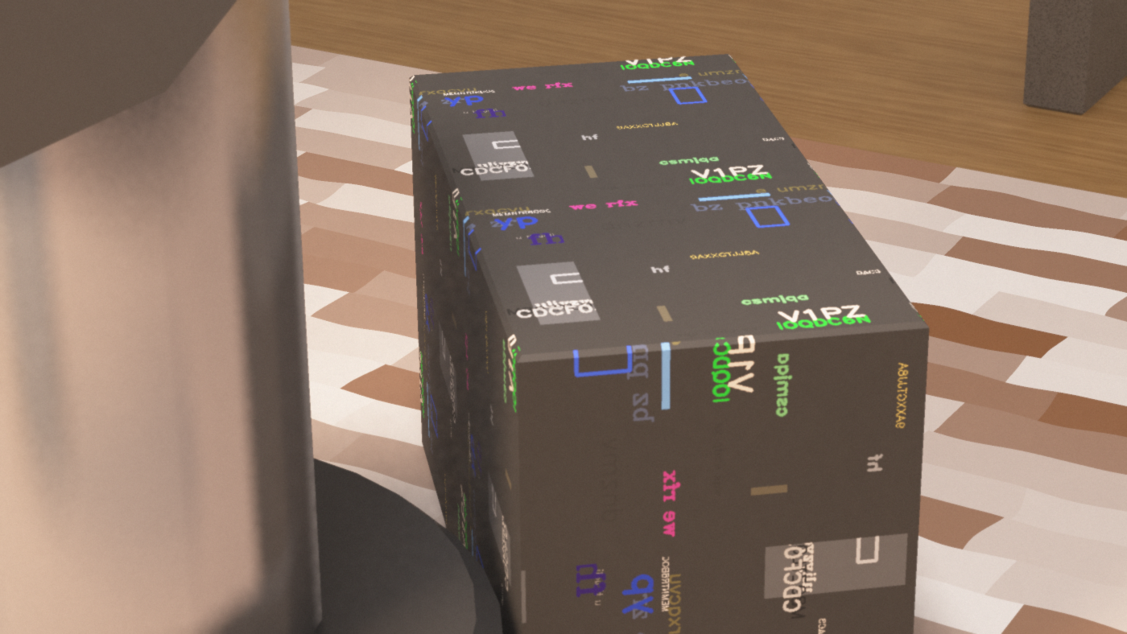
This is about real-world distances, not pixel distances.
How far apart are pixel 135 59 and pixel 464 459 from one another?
0.536 feet

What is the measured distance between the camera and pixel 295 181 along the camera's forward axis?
367mm

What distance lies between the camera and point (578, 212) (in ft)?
1.411

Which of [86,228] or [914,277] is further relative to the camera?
[914,277]

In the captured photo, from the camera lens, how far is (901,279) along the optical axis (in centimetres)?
59.7

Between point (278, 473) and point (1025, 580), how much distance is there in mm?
163

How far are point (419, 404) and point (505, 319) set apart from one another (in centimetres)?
15.1

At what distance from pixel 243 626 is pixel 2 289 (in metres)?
0.065

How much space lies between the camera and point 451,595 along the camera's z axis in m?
0.403

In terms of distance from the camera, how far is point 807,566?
403 millimetres

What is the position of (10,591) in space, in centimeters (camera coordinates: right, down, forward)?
(-7.3, 3.6, 35.2)

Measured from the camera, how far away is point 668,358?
0.385 metres

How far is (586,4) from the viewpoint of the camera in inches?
115.24

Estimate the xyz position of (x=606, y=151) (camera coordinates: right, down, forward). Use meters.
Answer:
(0.007, -0.028, 0.455)

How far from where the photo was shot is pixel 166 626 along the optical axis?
36.1cm

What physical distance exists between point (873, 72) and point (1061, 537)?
2252 mm

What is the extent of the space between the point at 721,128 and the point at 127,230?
154 mm

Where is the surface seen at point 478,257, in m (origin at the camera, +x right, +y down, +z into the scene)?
(-0.013, -0.009, 0.415)

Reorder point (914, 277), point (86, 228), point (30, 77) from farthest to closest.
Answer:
1. point (914, 277)
2. point (86, 228)
3. point (30, 77)

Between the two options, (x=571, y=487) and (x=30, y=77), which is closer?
(x=30, y=77)

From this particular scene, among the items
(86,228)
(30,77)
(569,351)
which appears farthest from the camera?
(569,351)

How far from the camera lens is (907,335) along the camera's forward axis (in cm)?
39.0
